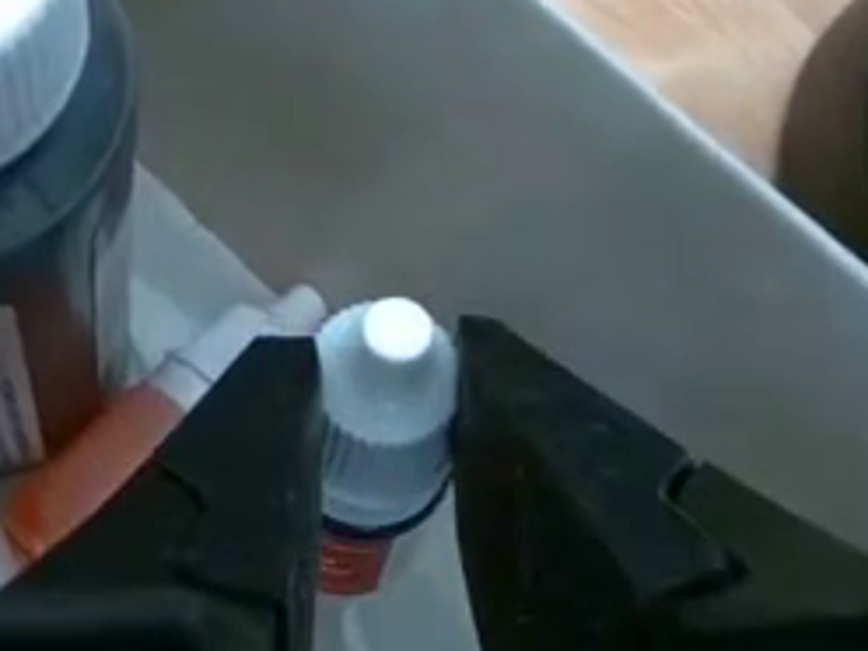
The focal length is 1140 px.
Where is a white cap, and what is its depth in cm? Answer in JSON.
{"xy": [386, 344], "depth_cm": 9.9}
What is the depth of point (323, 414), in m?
0.092
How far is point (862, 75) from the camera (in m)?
0.177
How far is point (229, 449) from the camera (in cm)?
7.7
